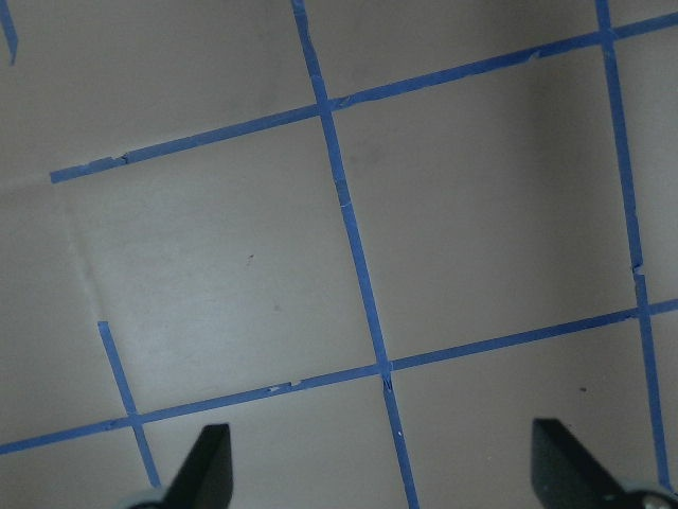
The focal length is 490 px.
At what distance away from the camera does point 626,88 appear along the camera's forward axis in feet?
1.336

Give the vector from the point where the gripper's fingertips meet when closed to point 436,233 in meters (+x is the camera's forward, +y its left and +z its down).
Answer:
(0.275, -0.073, -0.076)

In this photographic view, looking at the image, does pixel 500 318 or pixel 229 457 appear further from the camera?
pixel 500 318

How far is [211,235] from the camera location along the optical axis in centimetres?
44.2

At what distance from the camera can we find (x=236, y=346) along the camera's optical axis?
461mm

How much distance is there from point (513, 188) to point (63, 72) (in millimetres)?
399

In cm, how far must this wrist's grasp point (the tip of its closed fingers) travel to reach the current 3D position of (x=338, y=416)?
32.6

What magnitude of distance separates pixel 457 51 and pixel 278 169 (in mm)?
178

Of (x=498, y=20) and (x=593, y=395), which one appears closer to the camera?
(x=498, y=20)

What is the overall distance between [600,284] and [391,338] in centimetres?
19.2

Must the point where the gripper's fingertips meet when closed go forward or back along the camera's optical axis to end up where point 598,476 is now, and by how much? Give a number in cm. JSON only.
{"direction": "back", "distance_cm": 4.8}

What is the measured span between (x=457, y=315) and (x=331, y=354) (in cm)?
12.2

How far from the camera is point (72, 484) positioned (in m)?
0.493

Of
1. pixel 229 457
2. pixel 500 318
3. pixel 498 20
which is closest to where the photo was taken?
pixel 229 457

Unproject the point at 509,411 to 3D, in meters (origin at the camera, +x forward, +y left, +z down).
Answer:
(0.465, -0.158, 0.148)

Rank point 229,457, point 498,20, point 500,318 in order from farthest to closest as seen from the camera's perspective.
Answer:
point 500,318, point 498,20, point 229,457

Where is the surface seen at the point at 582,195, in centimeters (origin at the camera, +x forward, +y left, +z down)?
(42.5, -20.8, -5.1)

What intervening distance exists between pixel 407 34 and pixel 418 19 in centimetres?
1.5

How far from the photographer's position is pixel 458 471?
47.8 centimetres

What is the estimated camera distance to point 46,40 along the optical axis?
416mm

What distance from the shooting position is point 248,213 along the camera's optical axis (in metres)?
0.437

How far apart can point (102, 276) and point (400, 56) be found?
329 mm

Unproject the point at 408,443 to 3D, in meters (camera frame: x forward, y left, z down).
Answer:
(0.474, -0.065, 0.182)

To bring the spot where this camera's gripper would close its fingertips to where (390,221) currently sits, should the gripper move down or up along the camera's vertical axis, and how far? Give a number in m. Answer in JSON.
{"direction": "up", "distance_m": 0.087}

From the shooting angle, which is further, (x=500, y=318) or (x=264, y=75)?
(x=500, y=318)

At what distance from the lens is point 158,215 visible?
44.0 centimetres

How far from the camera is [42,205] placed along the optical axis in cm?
44.2
